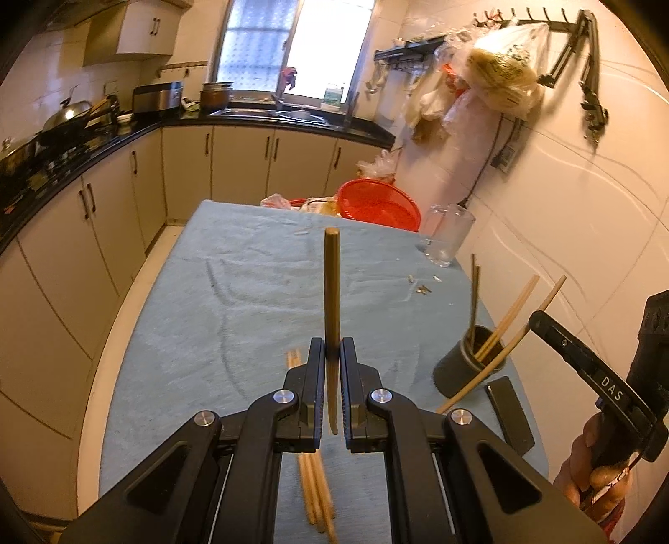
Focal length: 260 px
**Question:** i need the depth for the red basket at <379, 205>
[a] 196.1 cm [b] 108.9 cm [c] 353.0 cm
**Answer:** b

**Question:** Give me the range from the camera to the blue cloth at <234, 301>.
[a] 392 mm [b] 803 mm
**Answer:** a

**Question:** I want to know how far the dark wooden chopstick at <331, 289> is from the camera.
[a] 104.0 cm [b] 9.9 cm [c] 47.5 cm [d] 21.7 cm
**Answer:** b

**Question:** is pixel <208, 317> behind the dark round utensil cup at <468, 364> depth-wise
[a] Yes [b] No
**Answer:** a

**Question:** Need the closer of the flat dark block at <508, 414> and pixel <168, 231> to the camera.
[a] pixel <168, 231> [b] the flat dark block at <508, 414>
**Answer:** b

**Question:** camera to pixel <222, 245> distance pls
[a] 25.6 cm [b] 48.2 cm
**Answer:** b

